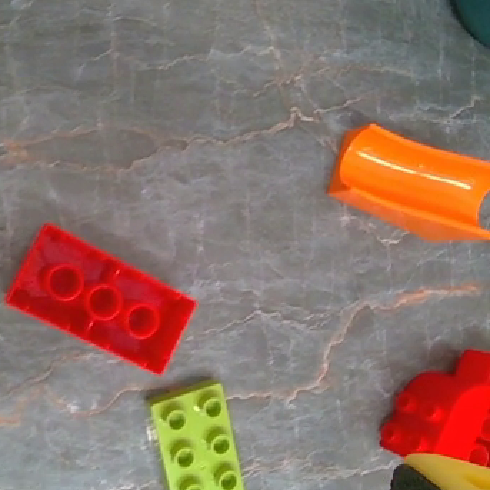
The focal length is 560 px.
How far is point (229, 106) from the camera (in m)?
0.241
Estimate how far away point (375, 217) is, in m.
0.266
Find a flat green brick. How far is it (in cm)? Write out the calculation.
Position in the image: (200, 462)
Endpoints: (164, 471), (238, 455)
Size in pixels = √((238 - 164)² + (471 - 455)²) = 76 px
True size ≈ 3.2 cm
Depth = focal length · true size / size in pixels = 560 · 3.2 / 76 = 23.6 cm
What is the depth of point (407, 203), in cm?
24.8
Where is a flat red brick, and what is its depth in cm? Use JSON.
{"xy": [99, 296], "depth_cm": 20.6}
